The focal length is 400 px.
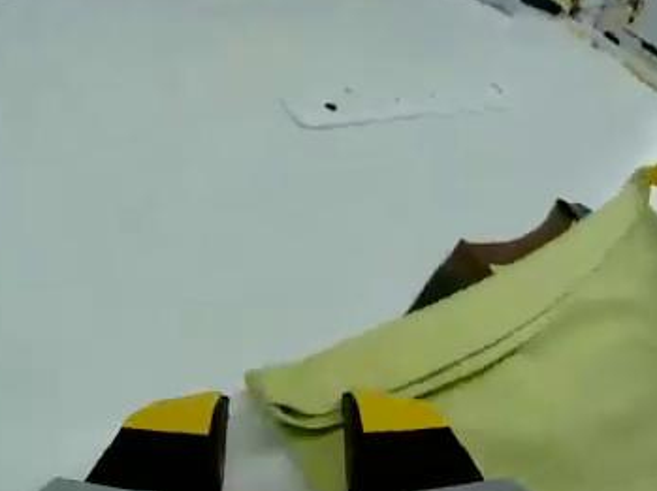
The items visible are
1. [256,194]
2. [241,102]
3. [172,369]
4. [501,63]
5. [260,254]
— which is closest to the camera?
[172,369]

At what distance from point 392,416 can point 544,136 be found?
0.35 metres

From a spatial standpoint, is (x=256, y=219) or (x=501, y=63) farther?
(x=501, y=63)

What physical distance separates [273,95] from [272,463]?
252 millimetres

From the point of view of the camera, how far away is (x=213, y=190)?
21.0 centimetres

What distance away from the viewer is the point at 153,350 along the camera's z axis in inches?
5.76

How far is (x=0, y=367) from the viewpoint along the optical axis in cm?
11.9

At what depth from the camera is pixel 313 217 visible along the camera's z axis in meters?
0.21

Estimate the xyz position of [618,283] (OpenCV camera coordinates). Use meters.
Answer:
(0.195, 0.029, 0.214)

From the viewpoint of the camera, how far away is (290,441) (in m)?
0.13

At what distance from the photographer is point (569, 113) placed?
0.41 m

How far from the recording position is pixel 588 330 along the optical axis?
0.19 meters

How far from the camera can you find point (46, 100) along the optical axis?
0.781 ft

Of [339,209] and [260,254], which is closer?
[260,254]

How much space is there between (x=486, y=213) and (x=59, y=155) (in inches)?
10.83

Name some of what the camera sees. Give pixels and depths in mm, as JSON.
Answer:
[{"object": "yellow garment", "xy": [556, 350], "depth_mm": 174}, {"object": "white table", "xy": [85, 200], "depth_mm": 186}]

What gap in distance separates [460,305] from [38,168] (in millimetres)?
245

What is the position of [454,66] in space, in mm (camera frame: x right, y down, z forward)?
(151, -202, 412)
